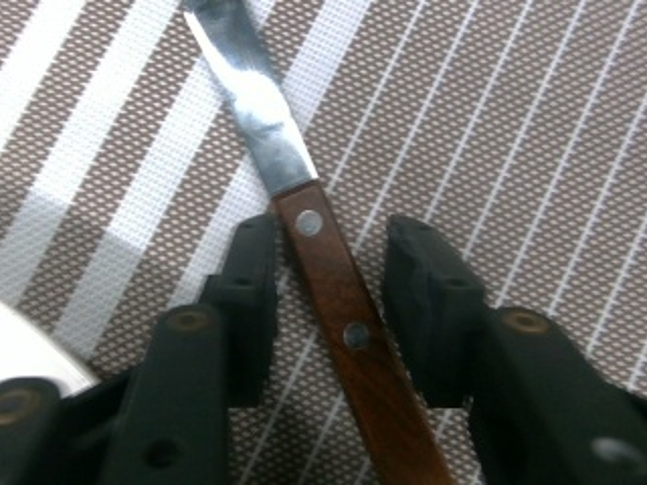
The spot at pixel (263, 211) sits 11.0 centimetres from the camera.
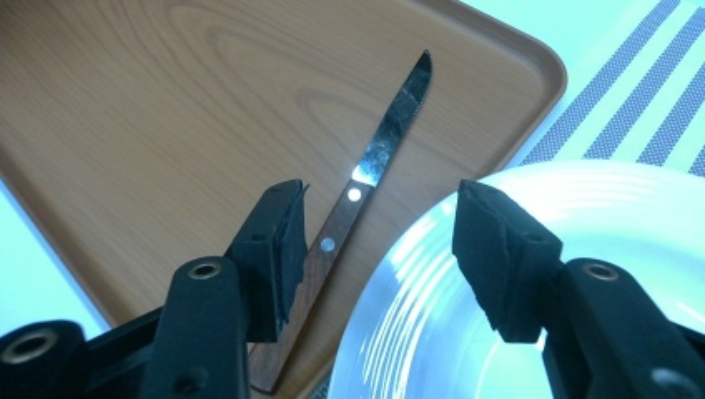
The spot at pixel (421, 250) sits 13.4 centimetres from the camera.
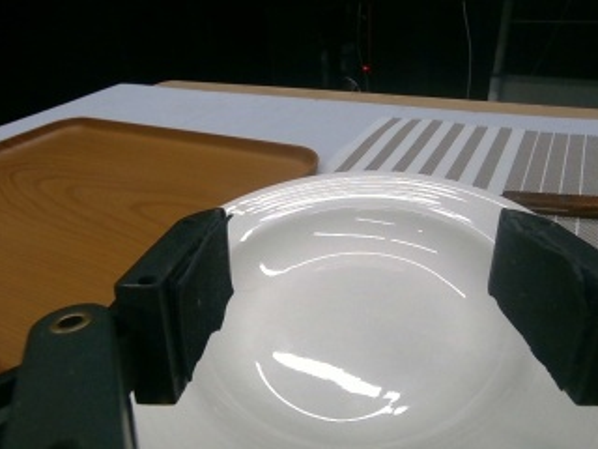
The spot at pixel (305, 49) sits 164.7 centimetres from the camera.
